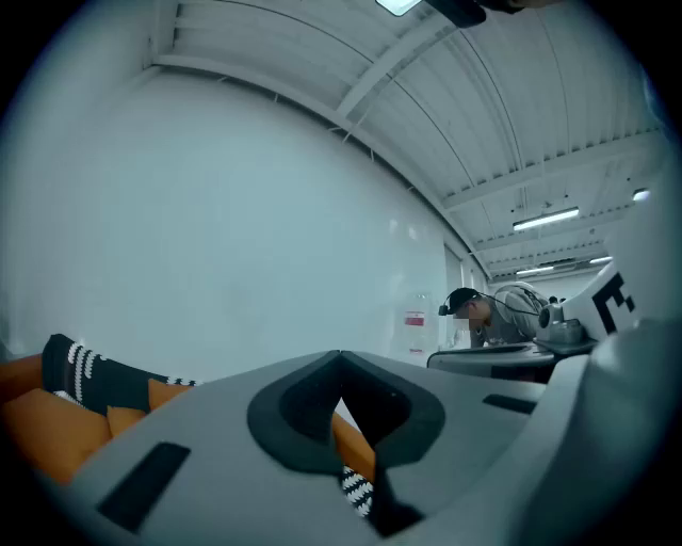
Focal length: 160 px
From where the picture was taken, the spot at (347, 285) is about 110 cm away.
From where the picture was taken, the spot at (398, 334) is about 129 cm away.
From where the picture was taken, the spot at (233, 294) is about 69 cm away.
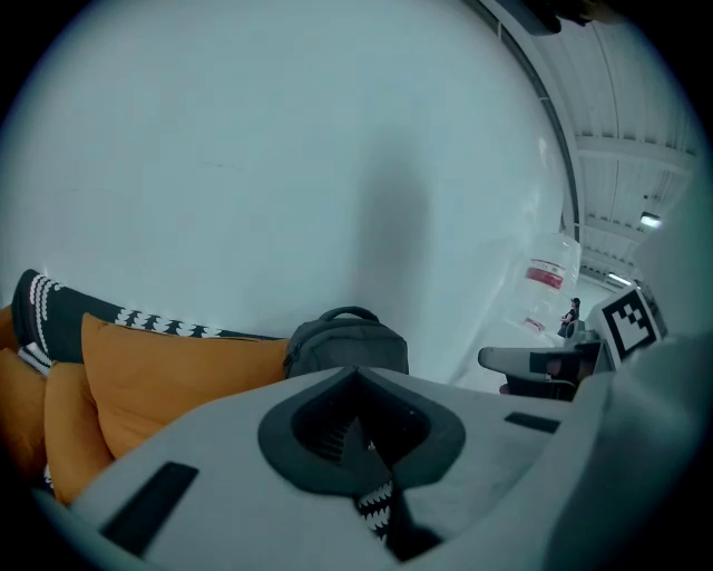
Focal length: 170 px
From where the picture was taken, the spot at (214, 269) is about 30 cm away.
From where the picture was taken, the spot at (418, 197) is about 42 cm away.
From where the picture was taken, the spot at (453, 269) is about 56 cm away.
